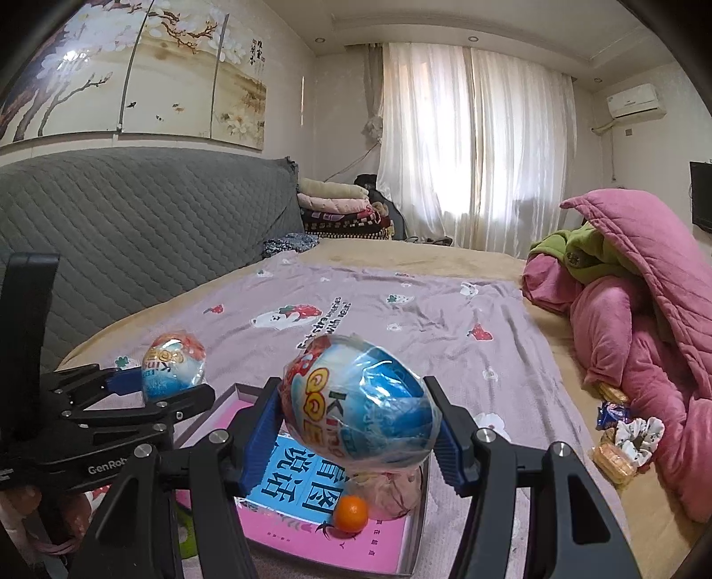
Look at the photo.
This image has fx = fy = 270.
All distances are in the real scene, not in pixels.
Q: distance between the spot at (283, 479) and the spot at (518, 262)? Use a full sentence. The Euclidean distance from the spot at (283, 479) to the spot at (518, 262) measures 4.9 feet.
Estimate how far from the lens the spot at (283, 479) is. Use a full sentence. The spot at (283, 479) has a depth from the camera of 0.9 feet.
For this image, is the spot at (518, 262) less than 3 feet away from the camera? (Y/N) N
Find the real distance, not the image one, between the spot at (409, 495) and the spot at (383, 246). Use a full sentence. The distance of the spot at (409, 495) from the spot at (383, 246) is about 4.7 feet.
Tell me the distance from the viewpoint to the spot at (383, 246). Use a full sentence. The estimated depth of the spot at (383, 246) from the camera is 5.1 feet.
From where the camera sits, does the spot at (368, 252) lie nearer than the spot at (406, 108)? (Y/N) Y
